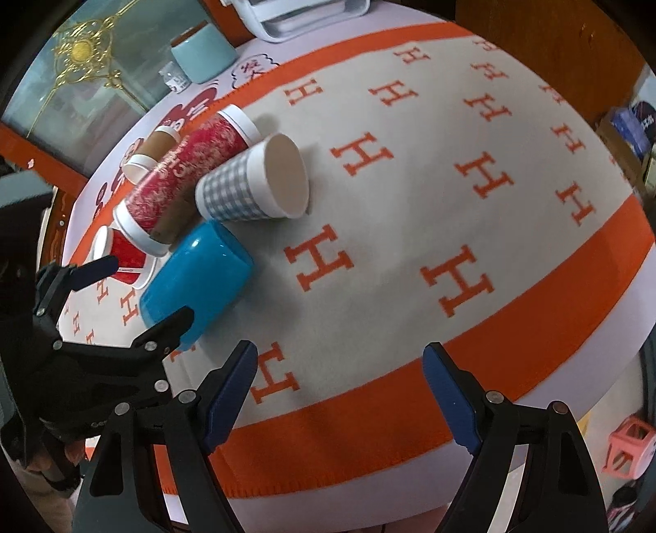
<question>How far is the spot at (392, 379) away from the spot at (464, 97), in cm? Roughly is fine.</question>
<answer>Estimated: 32 cm.</answer>
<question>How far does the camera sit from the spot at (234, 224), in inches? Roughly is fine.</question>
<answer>About 9 in from the camera.</answer>
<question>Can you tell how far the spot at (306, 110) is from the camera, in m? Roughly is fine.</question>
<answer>Estimated at 0.26 m.</answer>
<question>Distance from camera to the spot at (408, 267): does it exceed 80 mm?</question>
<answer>yes</answer>
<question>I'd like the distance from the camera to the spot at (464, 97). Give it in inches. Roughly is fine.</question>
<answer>The spot at (464, 97) sits about 9 in away.</answer>
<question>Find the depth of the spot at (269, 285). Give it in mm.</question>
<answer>The spot at (269, 285) sits about 218 mm away.</answer>
